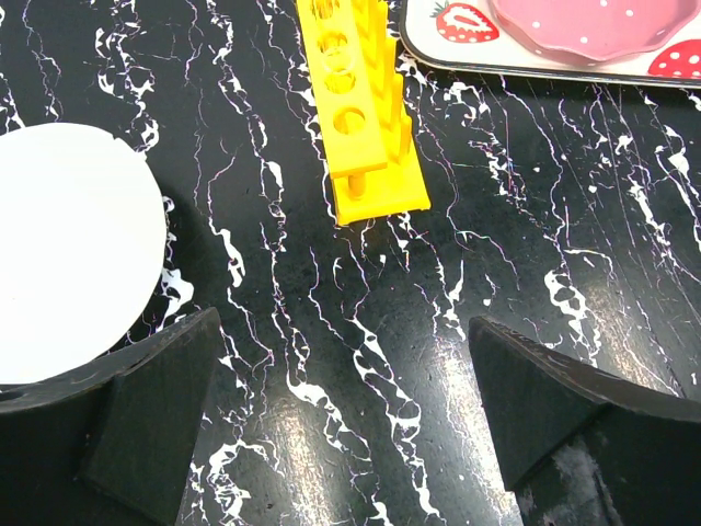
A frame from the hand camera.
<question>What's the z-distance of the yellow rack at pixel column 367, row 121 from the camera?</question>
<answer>Approximately 282 mm.</answer>
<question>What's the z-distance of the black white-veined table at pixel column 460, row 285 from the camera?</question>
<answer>Approximately 346 mm.</answer>
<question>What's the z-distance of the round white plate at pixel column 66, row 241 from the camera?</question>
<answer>Approximately 356 mm.</answer>
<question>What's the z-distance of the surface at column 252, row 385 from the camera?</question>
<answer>Approximately 334 mm.</answer>
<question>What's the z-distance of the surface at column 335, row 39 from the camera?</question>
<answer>Approximately 305 mm.</answer>
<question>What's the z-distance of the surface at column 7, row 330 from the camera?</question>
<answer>Approximately 329 mm.</answer>
